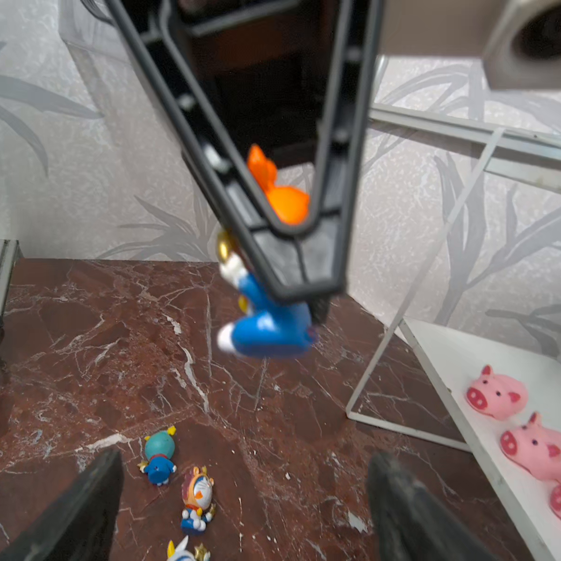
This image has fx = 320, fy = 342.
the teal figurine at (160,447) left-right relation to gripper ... left
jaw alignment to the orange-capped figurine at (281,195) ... right by 1.1 cm, up by 7.1 cm
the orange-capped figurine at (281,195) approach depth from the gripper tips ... 1.4 cm
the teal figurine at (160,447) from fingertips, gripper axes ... left by 7.8 cm, down by 19.4 cm, forward by 15.4 cm
